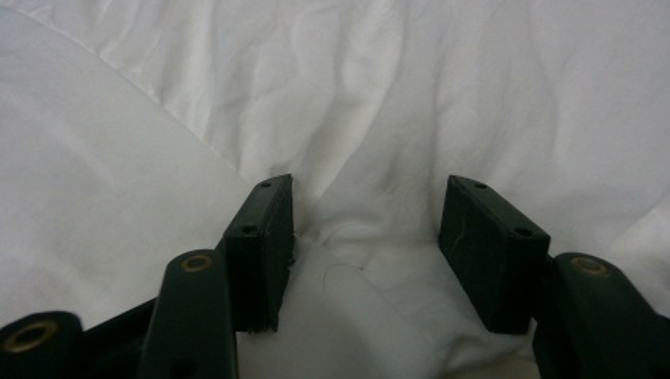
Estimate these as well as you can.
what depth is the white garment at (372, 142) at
13.0 cm

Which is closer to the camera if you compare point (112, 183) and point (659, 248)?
point (659, 248)

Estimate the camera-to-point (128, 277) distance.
13.5 cm

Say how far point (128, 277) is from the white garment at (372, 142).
10.9 cm

